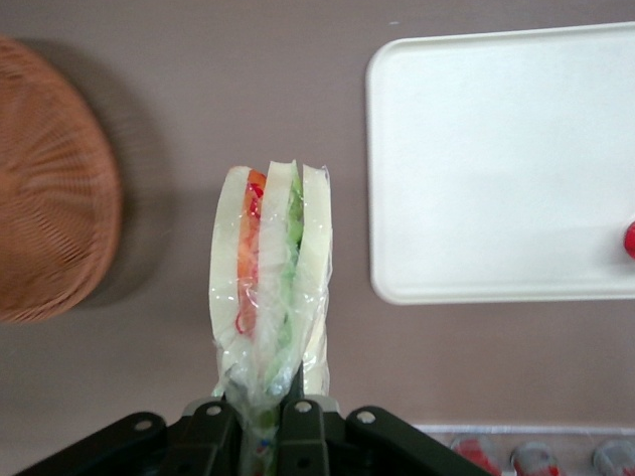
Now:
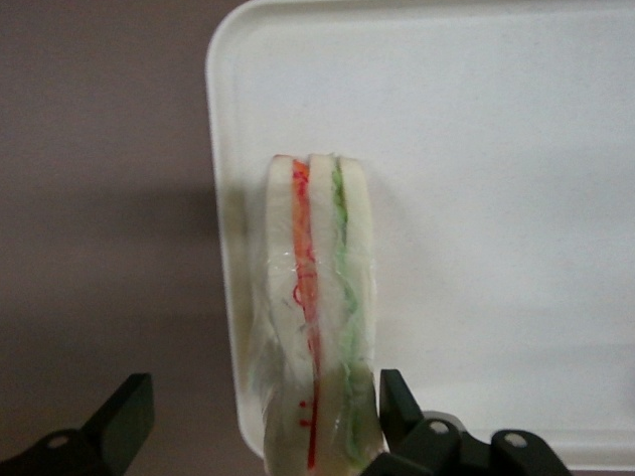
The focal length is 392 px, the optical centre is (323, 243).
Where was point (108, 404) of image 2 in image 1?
on the gripper
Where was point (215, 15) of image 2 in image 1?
[368, 47]
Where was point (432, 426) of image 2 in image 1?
on the gripper
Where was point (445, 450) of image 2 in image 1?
on the gripper
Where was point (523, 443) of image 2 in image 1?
on the gripper
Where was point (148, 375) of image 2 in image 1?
on the gripper
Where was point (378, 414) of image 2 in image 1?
on the gripper
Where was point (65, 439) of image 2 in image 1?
on the gripper
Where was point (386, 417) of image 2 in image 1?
on the gripper
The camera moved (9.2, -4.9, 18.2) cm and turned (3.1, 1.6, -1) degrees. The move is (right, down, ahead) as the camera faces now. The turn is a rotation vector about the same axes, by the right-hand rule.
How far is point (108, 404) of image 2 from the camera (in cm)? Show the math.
Same point in image 1: it moves with the camera, so can't triangulate
Depth by eye ~ 12.0 cm
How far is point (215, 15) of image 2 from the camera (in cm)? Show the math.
Same point in image 1: (368, 47)
Lens distortion: small
Corrected for the turn = (368, 47) rotated by (-3.1, -1.6, 1) degrees = (359, 74)
Disparity in x = 359 - 215 = 144 px
Pixels from centre = 359 - 323 = 36 px
Depth = (focal length * move right - pixels from centre * move ahead) / disparity = (392 * 9.2 - 36 * 18.2) / 144 = (3606.4 - 655.2) / 144 = 2951.2 / 144 = 20.5 cm
